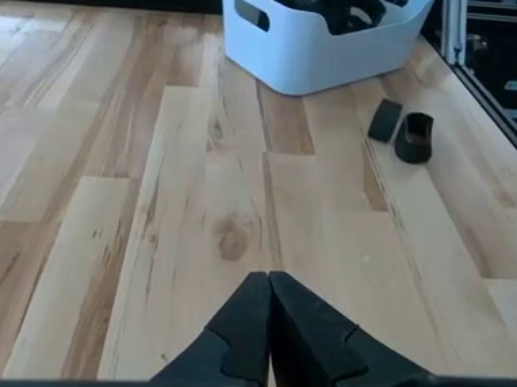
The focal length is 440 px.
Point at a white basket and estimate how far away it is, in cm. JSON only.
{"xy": [305, 60], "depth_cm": 39.4}
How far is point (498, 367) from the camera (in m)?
0.226
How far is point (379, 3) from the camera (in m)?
0.450
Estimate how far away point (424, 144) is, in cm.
34.7
